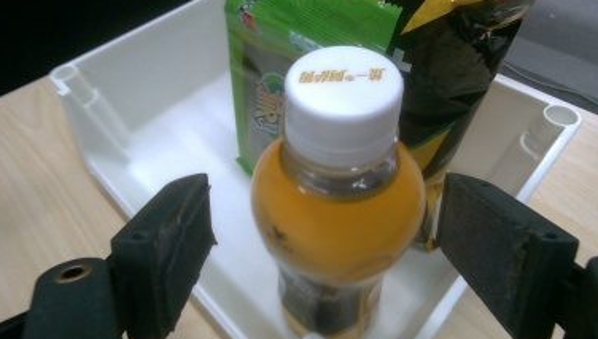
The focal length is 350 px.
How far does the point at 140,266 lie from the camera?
0.07 meters

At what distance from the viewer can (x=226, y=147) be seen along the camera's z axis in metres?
0.30

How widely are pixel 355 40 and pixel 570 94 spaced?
58.97 inches

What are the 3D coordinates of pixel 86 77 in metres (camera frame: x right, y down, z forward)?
(-0.163, -0.071, 0.262)

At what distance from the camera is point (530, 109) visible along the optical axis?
205 mm

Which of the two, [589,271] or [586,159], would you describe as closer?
[589,271]

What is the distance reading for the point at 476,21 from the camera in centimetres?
13.4

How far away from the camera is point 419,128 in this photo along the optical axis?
172mm

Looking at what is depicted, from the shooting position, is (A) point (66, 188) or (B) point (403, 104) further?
(A) point (66, 188)

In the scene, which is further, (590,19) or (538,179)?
(590,19)

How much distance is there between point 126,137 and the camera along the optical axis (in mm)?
301

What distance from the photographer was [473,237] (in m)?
0.09

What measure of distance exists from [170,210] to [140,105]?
26.5 cm

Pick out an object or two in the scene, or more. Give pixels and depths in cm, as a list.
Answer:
- bottle (339,196): 9.7 cm

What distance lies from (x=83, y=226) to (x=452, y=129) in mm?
264

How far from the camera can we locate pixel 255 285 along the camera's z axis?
224 mm

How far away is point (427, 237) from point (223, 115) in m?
0.21

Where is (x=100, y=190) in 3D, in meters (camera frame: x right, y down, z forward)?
(-0.163, 0.017, 0.280)
